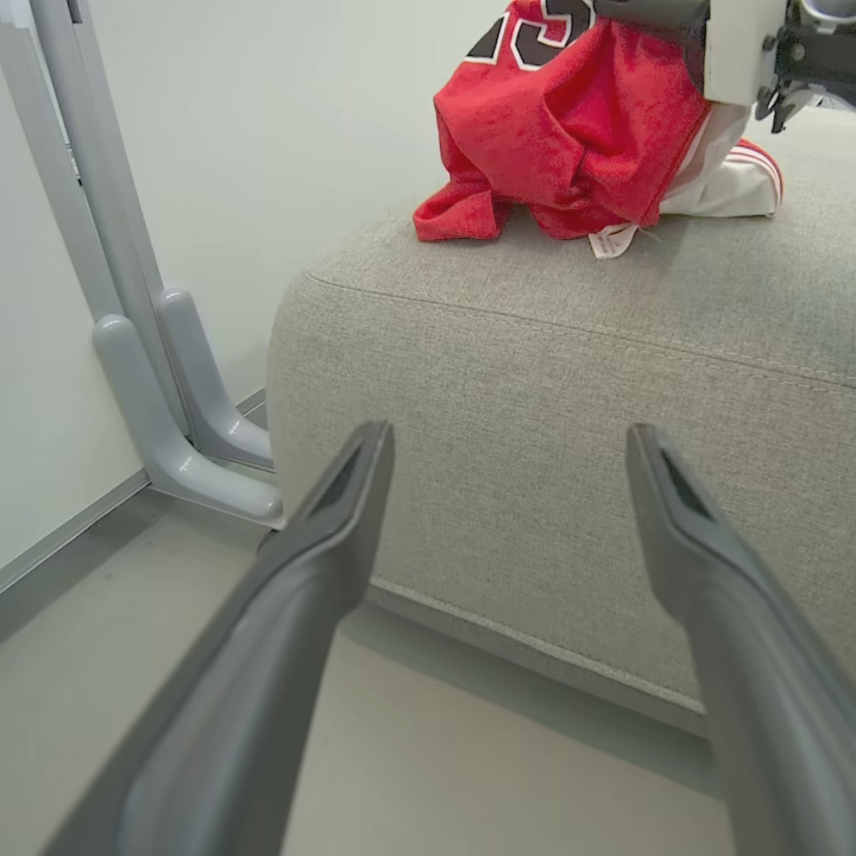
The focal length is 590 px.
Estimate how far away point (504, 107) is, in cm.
29.7
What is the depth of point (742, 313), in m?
0.279
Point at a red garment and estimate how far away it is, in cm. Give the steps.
Location: (568, 105)
Opposite edges: (438, 120), (703, 120)
Span in pixels = 703 - 438 = 265 px
Real span: about 13.8 cm
Distance = focal length * real span / span in pixels = 590 * 13.8 / 265 = 30.7 cm
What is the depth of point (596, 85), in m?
0.298
